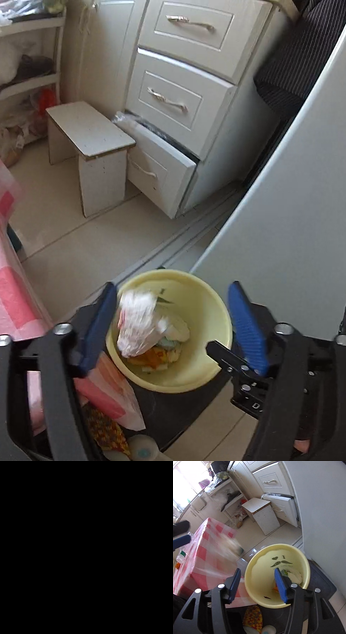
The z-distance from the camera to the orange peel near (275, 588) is 41 cm.
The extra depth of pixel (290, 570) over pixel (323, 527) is 21 cm.
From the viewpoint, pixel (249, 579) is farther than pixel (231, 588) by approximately 20 cm.
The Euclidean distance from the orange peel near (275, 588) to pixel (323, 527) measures 38 cm.
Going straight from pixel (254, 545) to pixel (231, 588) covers 65 cm.
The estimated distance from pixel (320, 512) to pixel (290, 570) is 31 cm.
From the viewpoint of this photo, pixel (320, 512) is 14 cm away.
